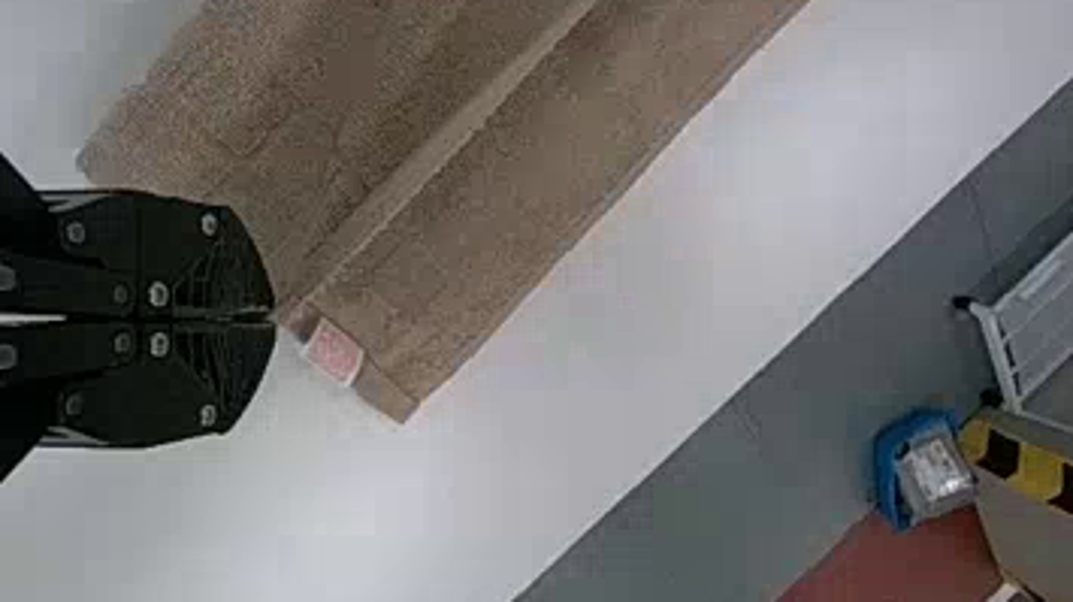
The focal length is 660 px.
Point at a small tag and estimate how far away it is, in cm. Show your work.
Location: (330, 352)
Opposite edges: (312, 336), (357, 370)
Size in the image = √((357 − 312)² + (370 − 336)²) = 56 px
Real size ≈ 2.8 cm
Depth = focal length × real size / size in the image = 660 × 2.8 / 56 = 33.0 cm
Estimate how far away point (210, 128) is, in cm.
27.2
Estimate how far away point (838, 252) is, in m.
0.408
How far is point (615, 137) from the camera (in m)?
0.331
